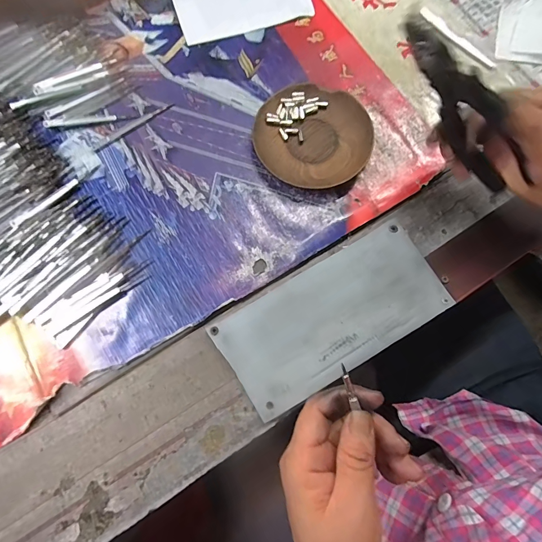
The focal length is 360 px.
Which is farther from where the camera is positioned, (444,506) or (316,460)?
(444,506)

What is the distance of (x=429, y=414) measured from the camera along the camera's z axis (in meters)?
0.40

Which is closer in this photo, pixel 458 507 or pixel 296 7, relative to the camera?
pixel 458 507

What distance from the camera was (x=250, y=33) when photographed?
39.5 centimetres

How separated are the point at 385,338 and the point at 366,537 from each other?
0.15m

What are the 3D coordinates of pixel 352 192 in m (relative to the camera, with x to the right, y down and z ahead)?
(0.080, -0.077, 0.351)

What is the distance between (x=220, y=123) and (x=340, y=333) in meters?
0.24

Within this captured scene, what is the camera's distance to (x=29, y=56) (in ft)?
1.16

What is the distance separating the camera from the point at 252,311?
31.5 centimetres

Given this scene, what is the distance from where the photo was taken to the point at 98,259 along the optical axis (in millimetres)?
323

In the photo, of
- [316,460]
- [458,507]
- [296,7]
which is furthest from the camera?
[296,7]

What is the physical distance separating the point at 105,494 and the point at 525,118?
42.1 centimetres

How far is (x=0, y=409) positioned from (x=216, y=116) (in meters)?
0.33

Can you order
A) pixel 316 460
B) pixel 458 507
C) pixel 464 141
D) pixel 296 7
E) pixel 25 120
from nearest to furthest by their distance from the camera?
pixel 316 460 → pixel 458 507 → pixel 464 141 → pixel 25 120 → pixel 296 7

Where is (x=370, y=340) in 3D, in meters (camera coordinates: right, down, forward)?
(0.086, 0.060, 0.308)

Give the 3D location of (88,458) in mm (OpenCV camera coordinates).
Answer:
(-149, 153, 289)

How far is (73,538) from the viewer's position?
0.895 ft

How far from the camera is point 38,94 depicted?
347 millimetres

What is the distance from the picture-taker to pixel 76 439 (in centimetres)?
29.3

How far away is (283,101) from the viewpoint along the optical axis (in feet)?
1.18

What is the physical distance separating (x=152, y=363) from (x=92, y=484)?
10.2 centimetres

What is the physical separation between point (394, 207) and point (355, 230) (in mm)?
46
